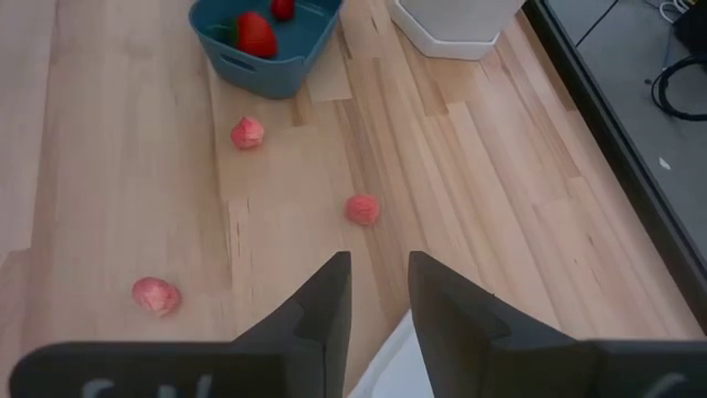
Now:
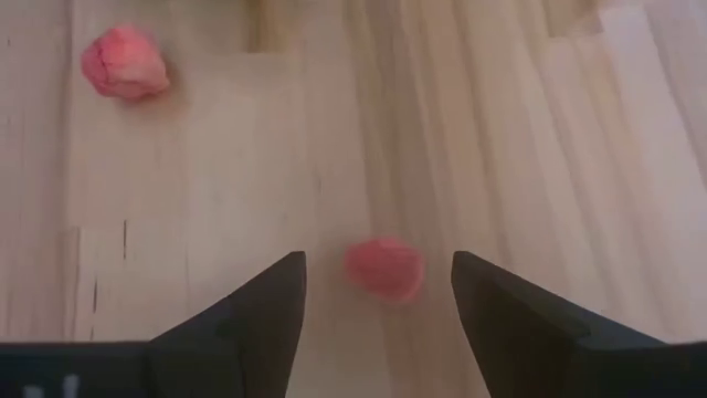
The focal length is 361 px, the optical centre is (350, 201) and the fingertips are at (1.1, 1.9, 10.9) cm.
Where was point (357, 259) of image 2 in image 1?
[349, 205]
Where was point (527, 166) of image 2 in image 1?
[421, 172]
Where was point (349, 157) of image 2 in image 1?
[343, 168]
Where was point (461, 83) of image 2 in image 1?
[389, 137]
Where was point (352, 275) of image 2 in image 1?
[348, 214]
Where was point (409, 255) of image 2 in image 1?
[372, 200]
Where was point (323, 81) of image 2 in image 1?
[328, 138]
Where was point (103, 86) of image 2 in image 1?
[240, 142]
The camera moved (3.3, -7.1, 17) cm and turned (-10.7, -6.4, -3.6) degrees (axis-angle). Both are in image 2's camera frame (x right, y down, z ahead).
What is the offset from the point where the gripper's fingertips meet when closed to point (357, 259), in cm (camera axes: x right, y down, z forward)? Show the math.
Same point in image 1: (349, 205)
Lens distortion: small
Without the rotation = (349, 205) rotated by (10.7, 6.4, 3.6) degrees = (392, 138)
Shift in y = 138 − 259 = -121 px
Pixels from centre = 138 − 201 = -63 px
Depth = (focal length × move down − pixels from centre × move ahead) / shift = (361 × (-7.1) − (-63) × 17) / (-121) = (-2563.1 − (-1071)) / (-121) = -1492.1 / (-121) = 12.3 cm
Right of the camera = (x − centre x) × depth / focal length = (357 − 350) × 12.3 / 361 = 0.2 cm
Down from the camera = (y − centre y) × depth / focal length = (259 − 201) × 12.3 / 361 = 2.0 cm
Offset = (right, down, depth) − fingertips = (0.2, 2.0, 12.3) − (1.1, 1.9, 10.9) = (-0.9, 0.1, 1.4) cm
Would closing now pinch that exact spot? maybe
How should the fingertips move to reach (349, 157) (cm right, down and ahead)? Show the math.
Same point in image 1: (343, 168)
Lens distortion: small
Without the rotation = (343, 168) rotated by (10.7, 6.4, 3.6) degrees = (388, 99)
Shift in y = 99 − 157 = -58 px
Pixels from centre = 99 − 201 = -102 px
Depth = (focal length × move down − pixels from centre × move ahead) / shift = (361 × (-7.1) − (-102) × 17) / (-58) = (-2563.1 − (-1734)) / (-58) = -829.1 / (-58) = 14.3 cm
Right of the camera = (x − centre x) × depth / focal length = (349 − 350) × 14.3 / 361 = 0.0 cm
Down from the camera = (y − centre y) × depth / focal length = (157 − 201) × 14.3 / 361 = -1.7 cm
Offset = (right, down, depth) − fingertips = (0.0, -1.7, 14.3) − (1.1, 1.9, 10.9) = (-1.1, -3.6, 3.4) cm
Would closing now pinch that exact spot? no
